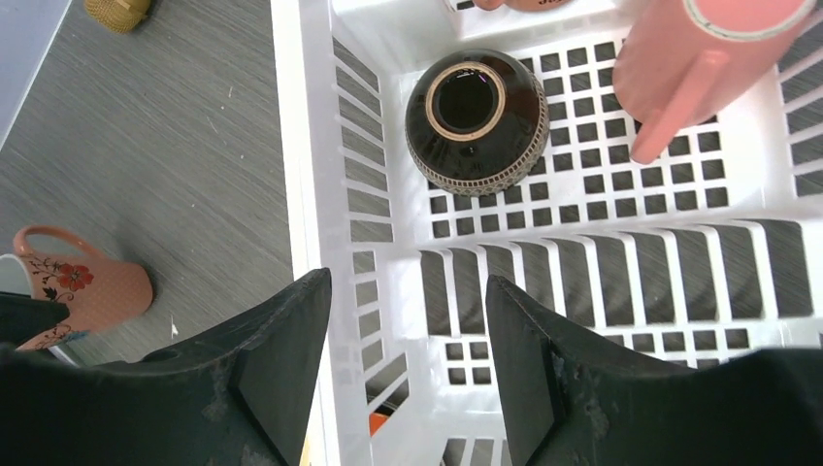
1. How far should the hand move laterally to line up with the dish rack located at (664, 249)? I need it in mm.
189 right
2. By how much, and which way, is the pink mug located at (101, 285) off to the side of the gripper? I need it in mm.
280 left
3. How deep is the dish rack relative to the fingertips, in the gripper's pointing direction? I need it in mm. Leave out the unit.
106
